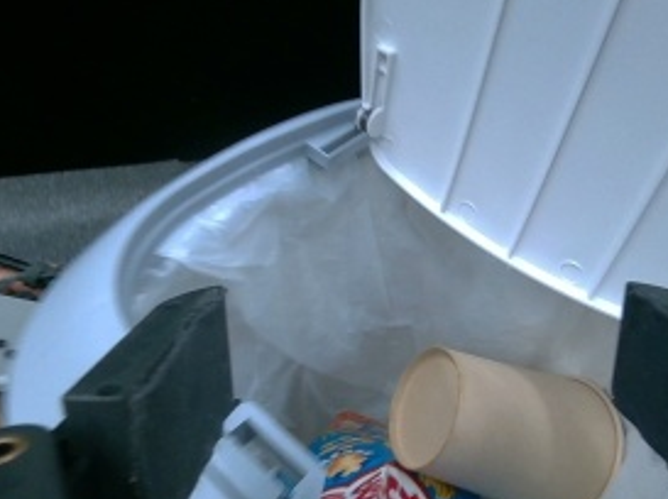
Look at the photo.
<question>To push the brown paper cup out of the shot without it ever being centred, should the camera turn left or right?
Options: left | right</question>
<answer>left</answer>
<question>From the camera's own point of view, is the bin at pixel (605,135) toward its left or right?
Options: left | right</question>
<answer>right</answer>
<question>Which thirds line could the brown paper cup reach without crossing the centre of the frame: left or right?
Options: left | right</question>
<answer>right</answer>
